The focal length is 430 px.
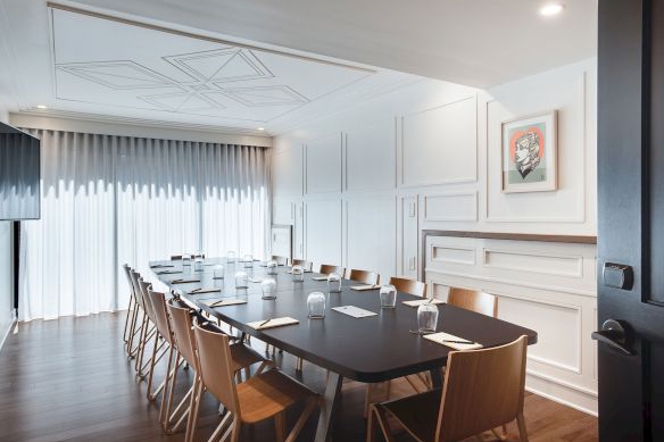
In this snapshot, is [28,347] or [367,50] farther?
[28,347]

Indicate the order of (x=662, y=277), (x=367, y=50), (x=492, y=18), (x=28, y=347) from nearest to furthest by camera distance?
1. (x=662, y=277)
2. (x=492, y=18)
3. (x=367, y=50)
4. (x=28, y=347)

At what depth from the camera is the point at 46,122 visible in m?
5.89

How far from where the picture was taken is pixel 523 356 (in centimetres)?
181

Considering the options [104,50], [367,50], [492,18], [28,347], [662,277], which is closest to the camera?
[662,277]

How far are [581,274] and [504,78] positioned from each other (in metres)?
1.65

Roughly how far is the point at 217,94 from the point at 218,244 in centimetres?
290

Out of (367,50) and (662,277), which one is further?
(367,50)

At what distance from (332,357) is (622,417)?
0.97 meters

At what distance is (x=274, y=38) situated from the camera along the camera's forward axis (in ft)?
9.25

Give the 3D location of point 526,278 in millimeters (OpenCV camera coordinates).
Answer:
(1581, 470, 3520)

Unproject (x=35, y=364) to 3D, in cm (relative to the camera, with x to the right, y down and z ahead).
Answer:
(-276, 133, 404)

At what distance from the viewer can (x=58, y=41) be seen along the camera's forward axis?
346cm

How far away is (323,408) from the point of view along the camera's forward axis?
1.96 meters

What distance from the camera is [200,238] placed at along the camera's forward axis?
7008 mm

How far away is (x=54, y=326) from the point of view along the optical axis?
5.48m

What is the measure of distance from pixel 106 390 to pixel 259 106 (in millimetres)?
3656

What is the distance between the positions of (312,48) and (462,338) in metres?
2.12

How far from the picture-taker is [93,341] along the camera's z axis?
189 inches

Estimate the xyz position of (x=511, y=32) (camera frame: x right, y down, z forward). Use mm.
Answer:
(1112, -1172, 2696)

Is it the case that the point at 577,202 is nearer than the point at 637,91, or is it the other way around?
the point at 637,91

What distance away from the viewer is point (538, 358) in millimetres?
3466

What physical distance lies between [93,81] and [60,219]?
8.13 ft
